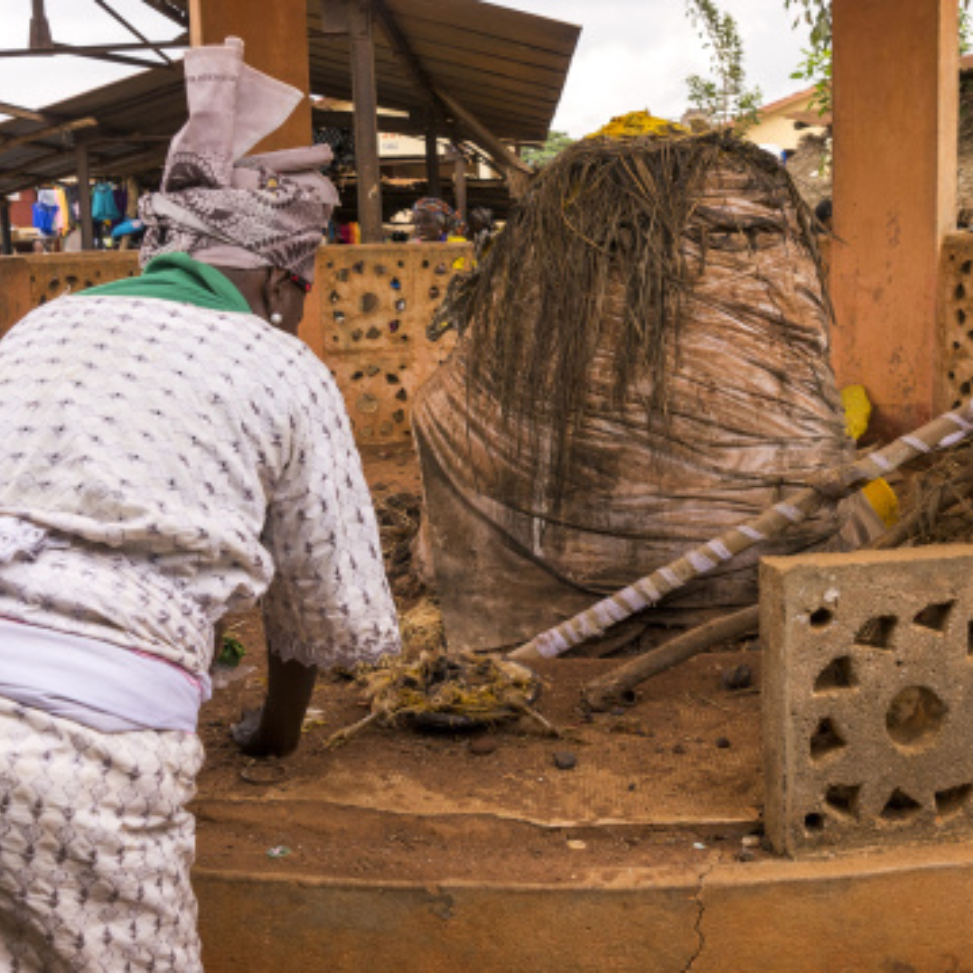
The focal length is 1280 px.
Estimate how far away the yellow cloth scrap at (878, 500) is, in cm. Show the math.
Edge pixels: (868, 482), (896, 523)
Physical size: about 21.6 cm
Size in pixels = sqrt((896 - 868)^2 + (523 - 482)^2) = 50 px
Distance = focal length * physical size / size in pixels = 1280 * 21.6 / 50 = 553.0 cm
